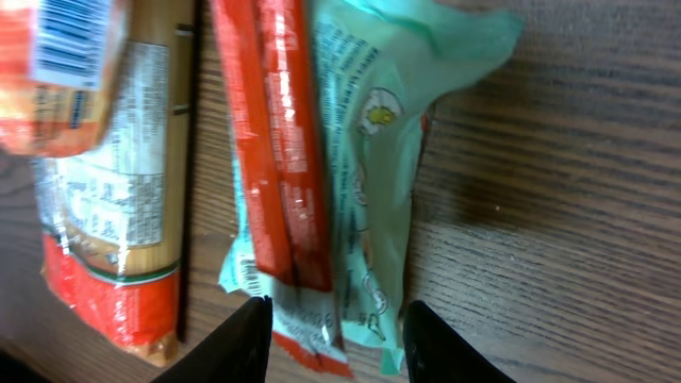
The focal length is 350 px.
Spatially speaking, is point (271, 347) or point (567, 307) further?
point (271, 347)

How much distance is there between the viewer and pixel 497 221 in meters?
0.111

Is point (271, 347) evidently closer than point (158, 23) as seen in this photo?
No

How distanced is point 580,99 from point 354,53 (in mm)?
65

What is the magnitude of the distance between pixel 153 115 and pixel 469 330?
0.140m

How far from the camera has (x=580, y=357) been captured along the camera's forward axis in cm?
11.4

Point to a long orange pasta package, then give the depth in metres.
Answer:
[117,160], 0.127 metres

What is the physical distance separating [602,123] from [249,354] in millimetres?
109

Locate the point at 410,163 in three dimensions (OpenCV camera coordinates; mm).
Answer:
(22, -8, 105)

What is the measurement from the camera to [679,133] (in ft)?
0.288

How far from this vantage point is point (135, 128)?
0.406 ft

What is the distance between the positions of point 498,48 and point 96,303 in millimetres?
188

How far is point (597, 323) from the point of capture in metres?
0.109

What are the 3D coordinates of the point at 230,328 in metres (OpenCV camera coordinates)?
(-0.023, 0.029, 0.073)

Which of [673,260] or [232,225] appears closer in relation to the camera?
[673,260]

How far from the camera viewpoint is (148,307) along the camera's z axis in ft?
0.524

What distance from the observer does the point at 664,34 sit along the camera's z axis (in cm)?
8.3

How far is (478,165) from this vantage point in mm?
109
